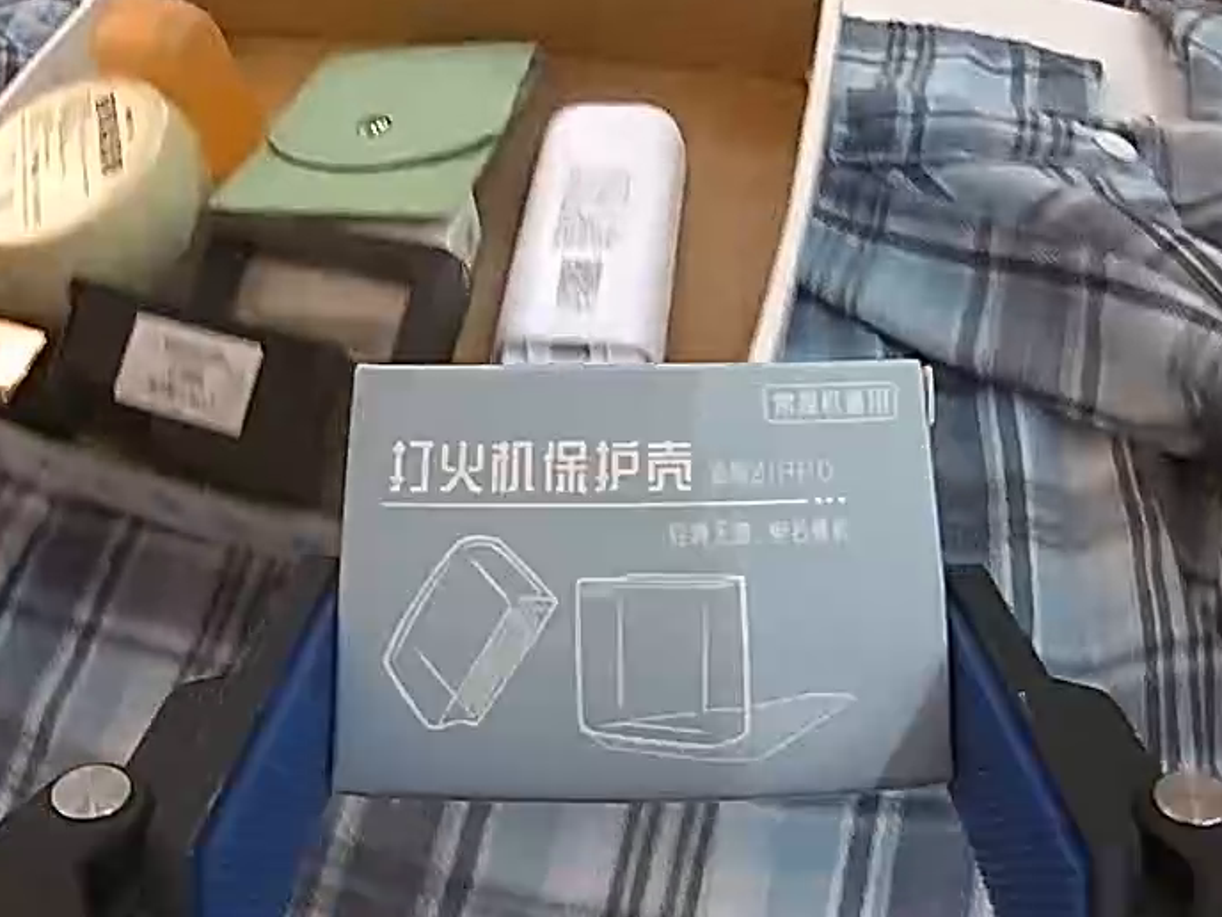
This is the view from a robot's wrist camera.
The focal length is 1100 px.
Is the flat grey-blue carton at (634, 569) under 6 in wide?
Yes.
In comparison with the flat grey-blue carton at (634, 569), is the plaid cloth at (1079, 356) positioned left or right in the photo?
Right.
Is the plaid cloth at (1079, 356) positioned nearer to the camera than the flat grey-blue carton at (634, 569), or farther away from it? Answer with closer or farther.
Farther.
